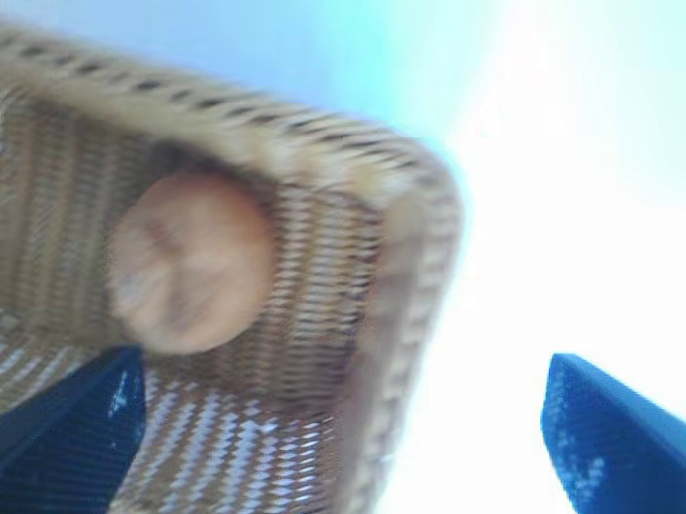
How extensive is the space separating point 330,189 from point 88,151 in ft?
0.421

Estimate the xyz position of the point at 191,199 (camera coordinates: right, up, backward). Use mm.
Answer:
(-65, 21, -248)

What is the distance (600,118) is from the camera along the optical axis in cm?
26.4

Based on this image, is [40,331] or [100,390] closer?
[100,390]

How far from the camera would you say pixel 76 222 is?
30.0cm

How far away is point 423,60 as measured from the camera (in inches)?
10.42

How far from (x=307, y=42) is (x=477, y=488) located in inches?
10.46

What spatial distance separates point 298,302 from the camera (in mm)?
295

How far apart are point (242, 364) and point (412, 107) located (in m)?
0.166

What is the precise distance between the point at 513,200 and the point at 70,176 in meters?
0.233

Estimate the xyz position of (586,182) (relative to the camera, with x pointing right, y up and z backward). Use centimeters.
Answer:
(12.6, 3.2, -27.2)

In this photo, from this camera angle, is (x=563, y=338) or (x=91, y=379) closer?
(x=91, y=379)

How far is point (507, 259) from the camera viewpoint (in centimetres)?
28.7

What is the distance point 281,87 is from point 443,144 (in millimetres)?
86

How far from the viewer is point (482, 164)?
274 millimetres

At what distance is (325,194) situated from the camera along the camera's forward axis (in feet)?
0.921

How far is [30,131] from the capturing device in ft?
0.954

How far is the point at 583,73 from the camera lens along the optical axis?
26.1cm

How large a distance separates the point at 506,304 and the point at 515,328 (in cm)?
1.4

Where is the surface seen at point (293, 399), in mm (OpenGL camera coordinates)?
(-23, -86, -307)

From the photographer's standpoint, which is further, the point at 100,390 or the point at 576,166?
the point at 576,166
